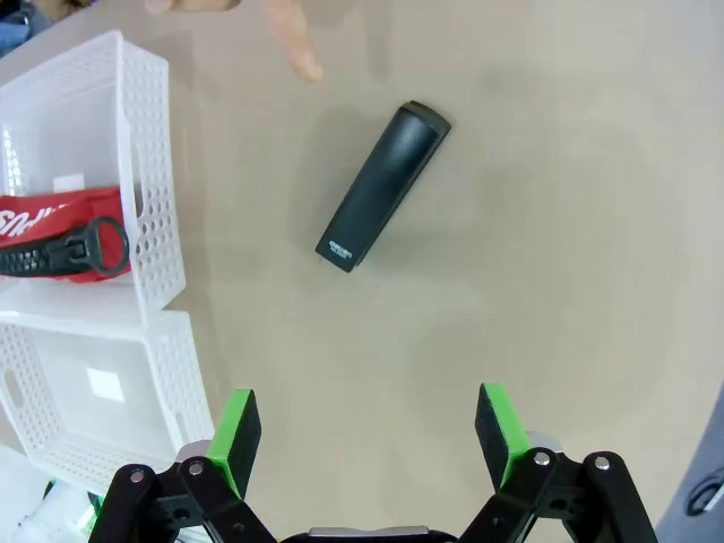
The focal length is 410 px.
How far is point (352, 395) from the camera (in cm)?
33.5
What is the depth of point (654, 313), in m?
0.273
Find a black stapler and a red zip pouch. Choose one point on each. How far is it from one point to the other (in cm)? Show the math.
Black stapler: pixel (384, 186), depth ≈ 23.0 cm
Red zip pouch: pixel (46, 222), depth ≈ 23.6 cm
Difference across the image ≈ 24.3 cm
Depth difference = 23.6 − 23.0 = 0.6 cm
Straight-line distance = √(difference across the image² + depth difference²) = √(24.3² + 0.6²) = 24.3 cm
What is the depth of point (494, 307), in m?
0.293
